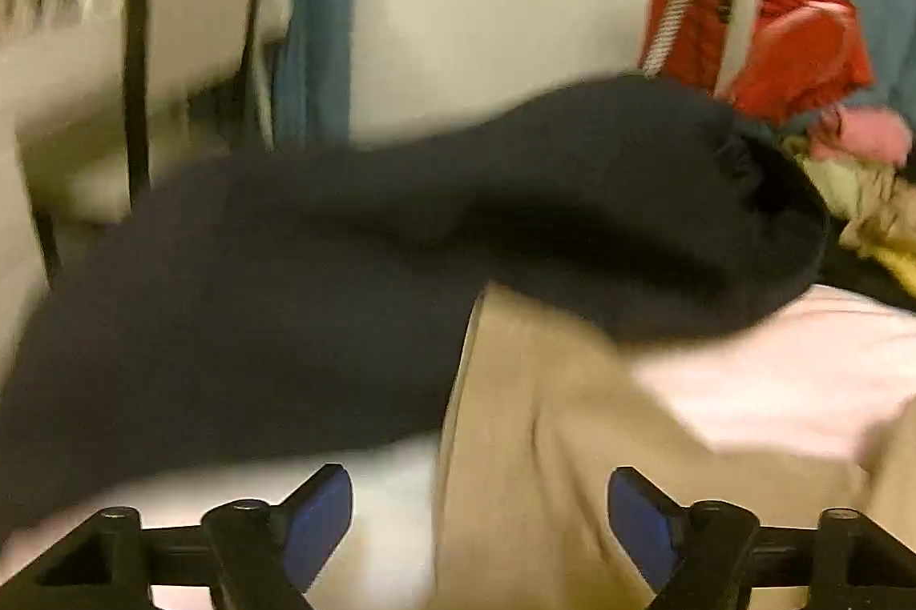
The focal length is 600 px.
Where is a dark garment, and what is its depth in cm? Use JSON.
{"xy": [273, 305], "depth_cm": 21.7}
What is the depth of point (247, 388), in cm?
21.4
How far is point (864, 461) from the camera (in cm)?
25.8
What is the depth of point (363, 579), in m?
0.20
